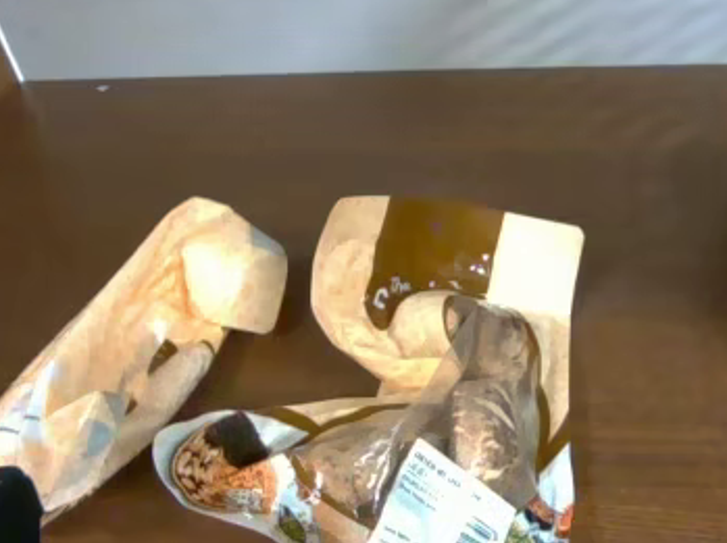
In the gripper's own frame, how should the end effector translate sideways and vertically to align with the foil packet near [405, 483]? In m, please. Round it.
0.01 m left, then 0.09 m down
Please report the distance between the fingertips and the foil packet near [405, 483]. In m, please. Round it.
0.13 m
